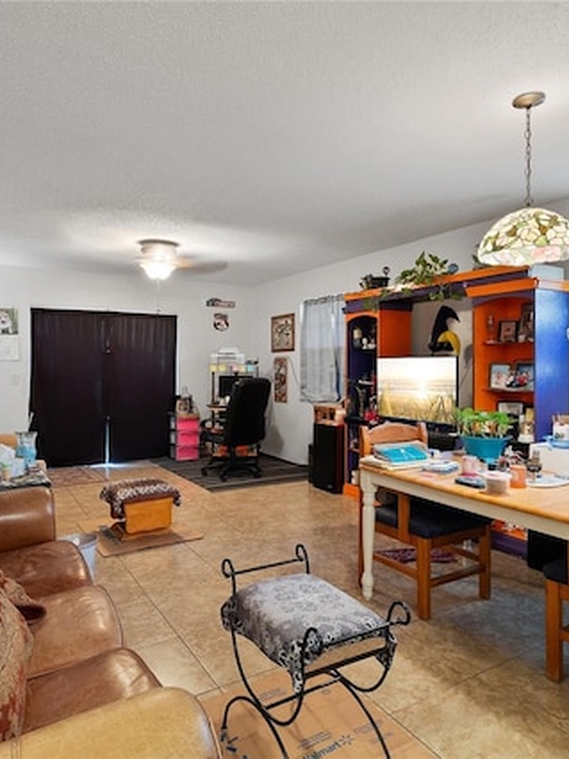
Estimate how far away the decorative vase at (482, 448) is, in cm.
254.3
